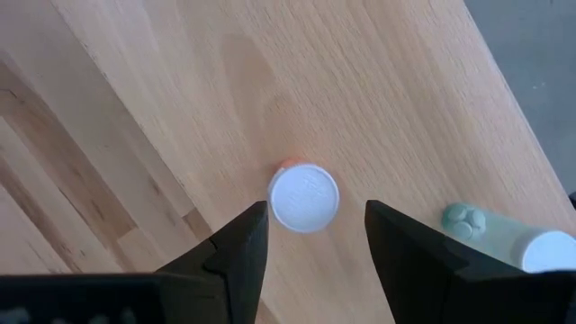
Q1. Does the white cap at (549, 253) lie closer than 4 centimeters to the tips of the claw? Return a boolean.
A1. False

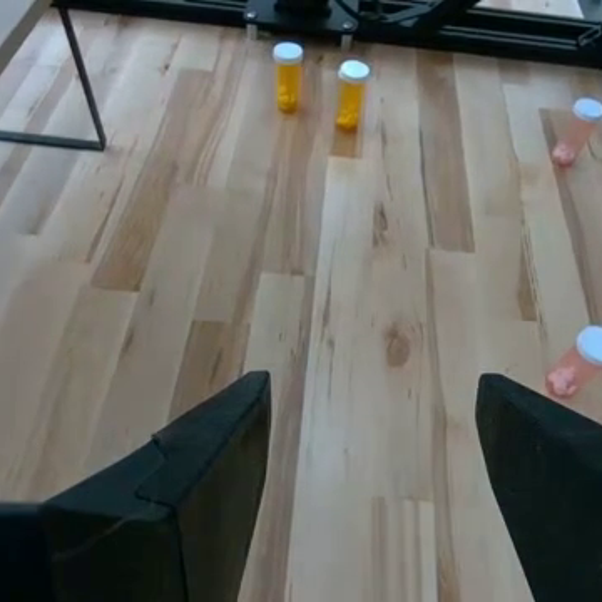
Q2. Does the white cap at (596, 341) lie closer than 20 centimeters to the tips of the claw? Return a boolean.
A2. False

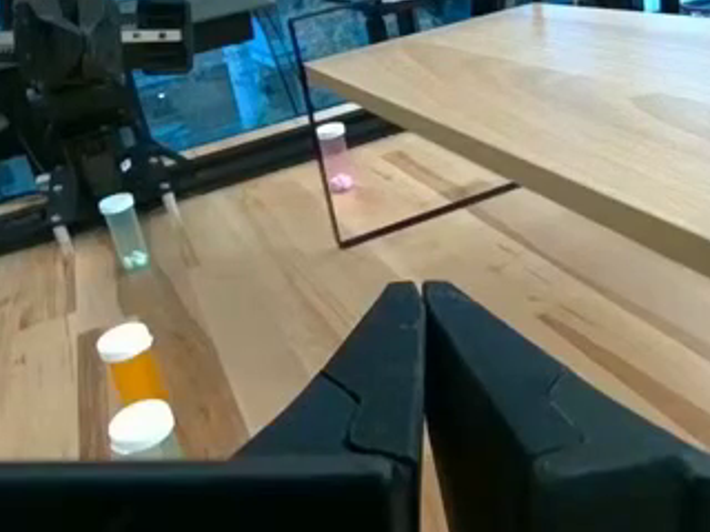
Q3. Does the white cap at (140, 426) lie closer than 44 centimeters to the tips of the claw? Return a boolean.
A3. True

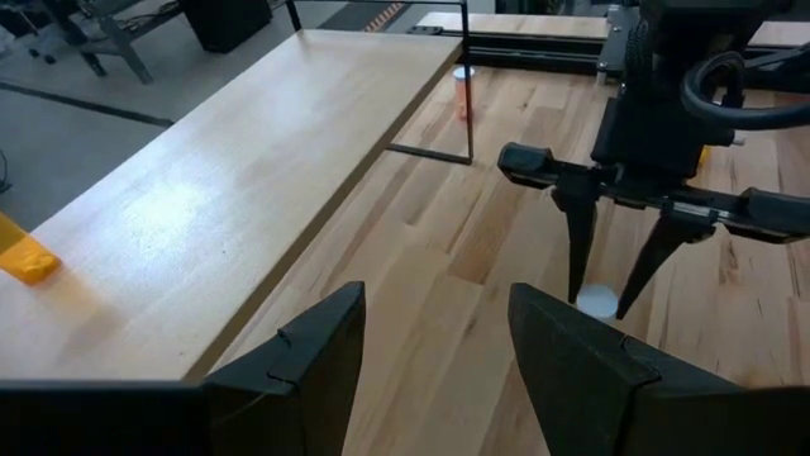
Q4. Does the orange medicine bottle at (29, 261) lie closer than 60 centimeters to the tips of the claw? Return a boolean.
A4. True

